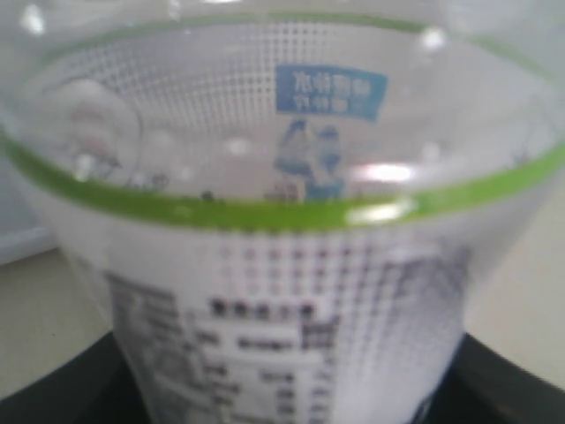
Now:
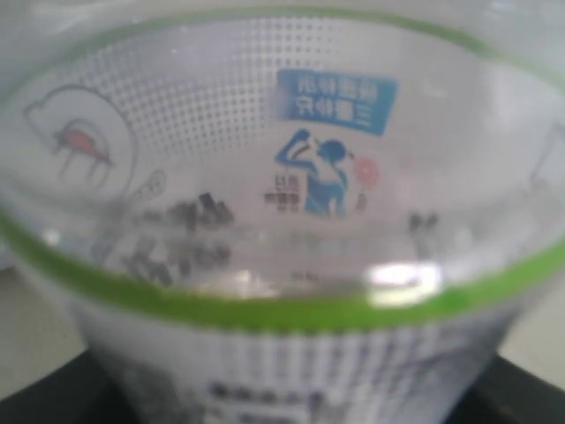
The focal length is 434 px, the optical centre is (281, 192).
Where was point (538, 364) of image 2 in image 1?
[528, 359]
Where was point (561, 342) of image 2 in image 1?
[552, 337]
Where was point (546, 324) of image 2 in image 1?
[537, 319]
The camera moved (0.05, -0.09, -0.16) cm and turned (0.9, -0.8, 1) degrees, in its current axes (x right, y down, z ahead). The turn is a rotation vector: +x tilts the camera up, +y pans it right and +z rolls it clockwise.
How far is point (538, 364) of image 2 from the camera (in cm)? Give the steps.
Same point in image 1: (528, 359)
Lens distortion: small
Without the rotation = (528, 359) rotated by (-0.9, 0.8, -1) degrees = (541, 364)
Shift in x = 541 - 538 = 3 px, too small to triangulate
Depth by eye ≈ 20.5 cm
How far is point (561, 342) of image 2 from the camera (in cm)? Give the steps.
Same point in image 1: (552, 337)
Lens distortion: small
Without the rotation = (552, 337) rotated by (-0.9, 0.8, -1) degrees = (565, 341)
Shift in x = 565 - 561 = 4 px, too small to triangulate
Depth by eye ≈ 21.5 cm
